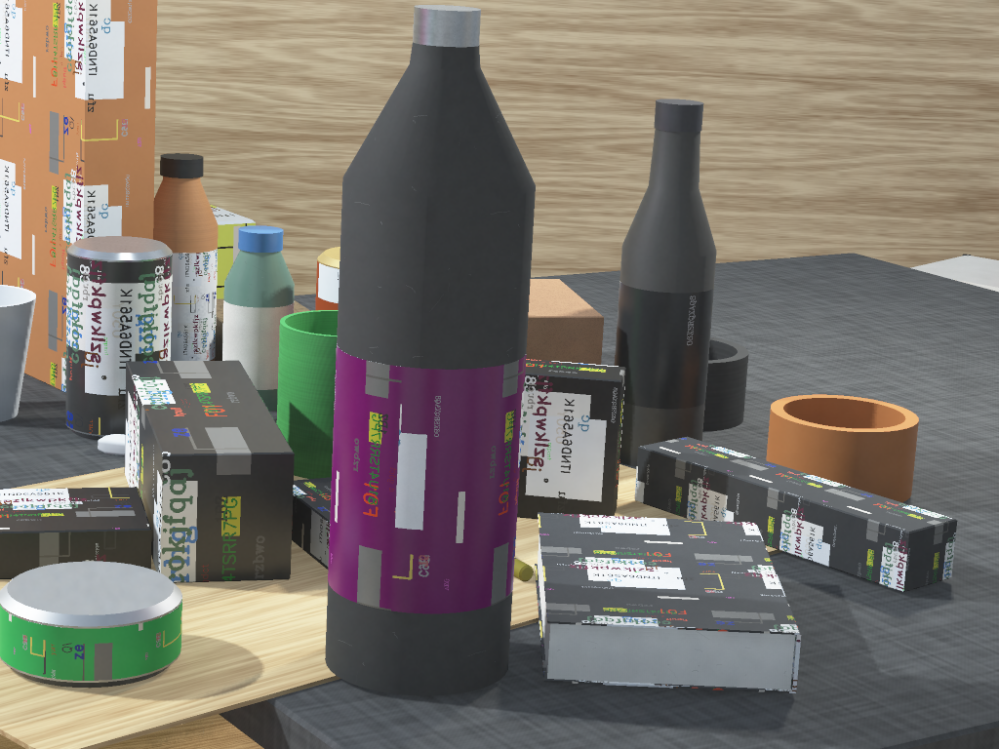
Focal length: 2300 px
What is the distance between the camera and pixel (x=699, y=388) (m)? Reply in plain English.
=> That's 1.46 metres.
What is the distance between the camera and the can seen at (x=112, y=325) (m)? Reply in plain English.
=> About 1.44 metres from the camera.
What is the distance between the camera and pixel (x=41, y=295) (m)? Reply in plain English.
=> It's about 1.58 metres away.
Could you estimate how far pixel (x=811, y=413) is from the camera (m)? Reply in plain English.
=> About 1.47 metres.
Which one is closer up, the bottle seen at (x=258, y=307) or the box seen at (x=799, y=512)? Reply in plain English.
=> The box is in front.
distance from the can seen at (x=112, y=325) to pixel (x=777, y=560) (m)? Reply in plain English.
=> roughly 0.45 metres
how about pixel (x=777, y=560), is it farther than 0.9 metres from the camera
Answer yes or no.
=> Yes.
Can you estimate how far the box seen at (x=799, y=512) is from the bottle seen at (x=258, y=307) (m)? Reply in plain English.
=> Estimated: 0.43 metres.
